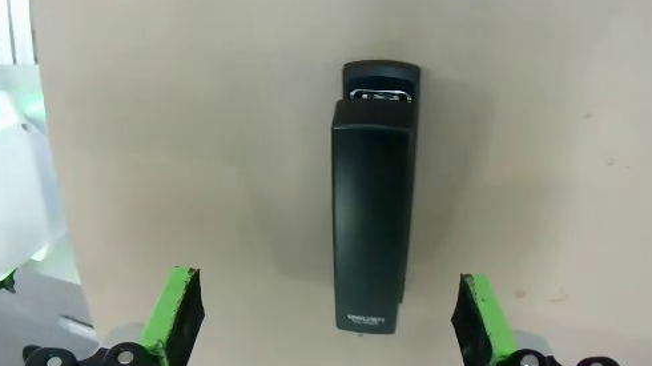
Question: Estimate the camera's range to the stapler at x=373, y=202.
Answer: About 166mm from the camera.

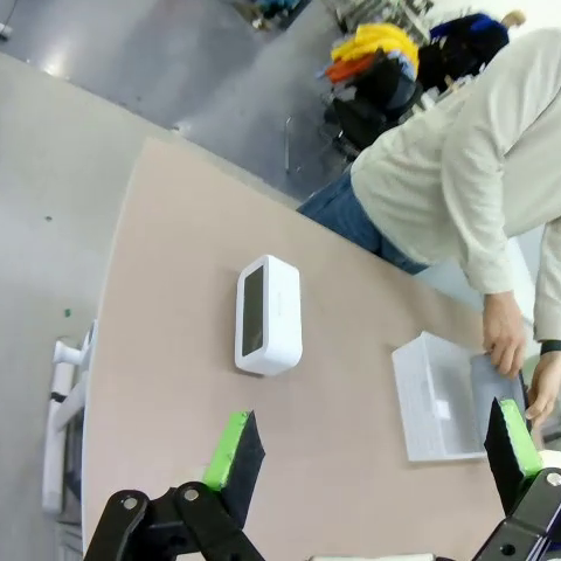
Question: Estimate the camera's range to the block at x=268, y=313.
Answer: About 462mm from the camera.

